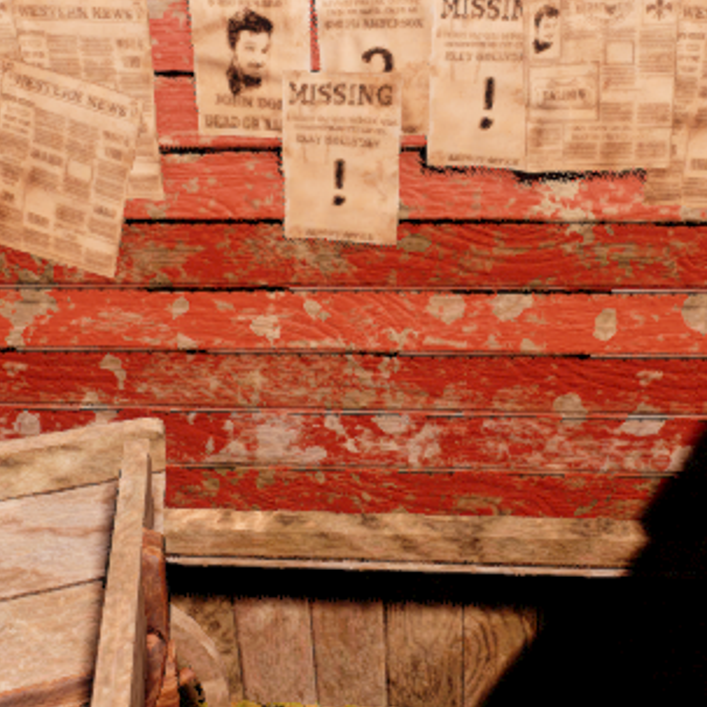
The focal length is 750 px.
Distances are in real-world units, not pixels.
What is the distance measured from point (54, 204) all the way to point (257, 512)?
3.91ft

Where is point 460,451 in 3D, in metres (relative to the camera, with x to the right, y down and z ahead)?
(0.36, 0.30, 2.46)

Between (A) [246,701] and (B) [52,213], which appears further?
(A) [246,701]

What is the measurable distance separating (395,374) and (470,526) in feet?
1.88

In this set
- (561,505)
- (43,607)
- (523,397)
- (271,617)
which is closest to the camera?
(43,607)

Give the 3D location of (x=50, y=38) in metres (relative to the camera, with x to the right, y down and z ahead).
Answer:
(-0.82, -0.86, 2.00)

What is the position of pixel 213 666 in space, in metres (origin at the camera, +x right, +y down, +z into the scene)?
(-0.42, 0.94, 2.55)

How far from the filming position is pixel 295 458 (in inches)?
101

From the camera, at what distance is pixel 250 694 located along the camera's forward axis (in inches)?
129

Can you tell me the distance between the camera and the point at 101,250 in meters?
2.28

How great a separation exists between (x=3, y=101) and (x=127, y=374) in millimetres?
898

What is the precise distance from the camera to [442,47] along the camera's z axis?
1.83m

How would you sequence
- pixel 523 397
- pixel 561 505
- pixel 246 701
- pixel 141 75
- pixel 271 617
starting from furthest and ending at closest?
pixel 246 701, pixel 271 617, pixel 561 505, pixel 523 397, pixel 141 75

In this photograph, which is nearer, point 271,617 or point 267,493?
point 267,493

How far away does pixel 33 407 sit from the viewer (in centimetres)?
259

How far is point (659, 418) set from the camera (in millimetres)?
2296

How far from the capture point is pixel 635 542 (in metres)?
2.41

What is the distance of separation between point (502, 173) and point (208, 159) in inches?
33.0

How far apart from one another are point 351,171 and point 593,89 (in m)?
0.69

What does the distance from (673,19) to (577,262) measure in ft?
2.32

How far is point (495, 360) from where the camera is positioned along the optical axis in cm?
230

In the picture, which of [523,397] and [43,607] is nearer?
[43,607]

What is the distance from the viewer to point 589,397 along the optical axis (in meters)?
2.30
